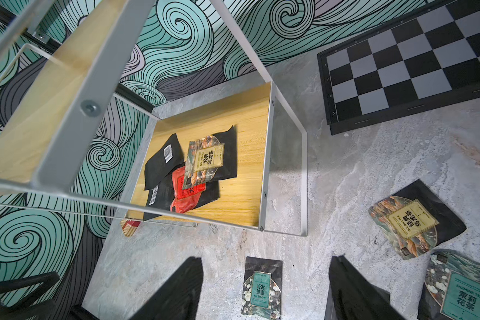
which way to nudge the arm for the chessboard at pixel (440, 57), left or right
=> right
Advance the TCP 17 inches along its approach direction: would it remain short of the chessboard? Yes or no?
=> no
